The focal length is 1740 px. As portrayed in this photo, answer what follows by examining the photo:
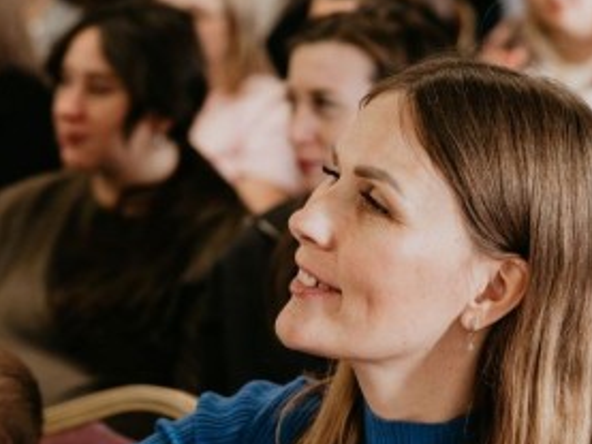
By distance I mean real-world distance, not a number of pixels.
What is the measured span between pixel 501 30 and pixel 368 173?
128 inches

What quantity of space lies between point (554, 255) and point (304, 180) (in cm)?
151

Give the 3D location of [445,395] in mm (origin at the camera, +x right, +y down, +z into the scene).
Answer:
(121, 141, 1406)

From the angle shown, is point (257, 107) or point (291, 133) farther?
point (257, 107)

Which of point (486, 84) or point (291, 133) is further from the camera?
point (291, 133)

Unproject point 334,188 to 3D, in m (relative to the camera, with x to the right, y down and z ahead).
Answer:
(0.03, -0.03, 1.39)

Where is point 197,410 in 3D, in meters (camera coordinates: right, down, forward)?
(-0.09, 0.17, 1.55)

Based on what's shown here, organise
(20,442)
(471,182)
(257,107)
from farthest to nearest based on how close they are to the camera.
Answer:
(257,107) → (20,442) → (471,182)

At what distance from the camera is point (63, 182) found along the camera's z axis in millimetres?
2980

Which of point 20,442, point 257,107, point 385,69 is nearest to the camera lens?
point 20,442

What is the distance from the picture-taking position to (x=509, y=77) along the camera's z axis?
4.53ft

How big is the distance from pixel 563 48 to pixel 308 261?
2.89 meters

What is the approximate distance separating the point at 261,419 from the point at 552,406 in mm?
295

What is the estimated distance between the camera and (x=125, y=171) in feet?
9.41

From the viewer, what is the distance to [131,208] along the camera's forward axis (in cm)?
284

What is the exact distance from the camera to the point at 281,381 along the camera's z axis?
236cm

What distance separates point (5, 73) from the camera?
418 cm

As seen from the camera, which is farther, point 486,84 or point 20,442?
point 20,442

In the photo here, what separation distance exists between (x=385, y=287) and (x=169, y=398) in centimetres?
68

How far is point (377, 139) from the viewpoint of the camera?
1.37 metres

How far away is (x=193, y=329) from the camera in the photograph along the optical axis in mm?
2610

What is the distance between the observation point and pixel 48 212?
2.93 m

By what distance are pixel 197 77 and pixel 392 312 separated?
1.71 m
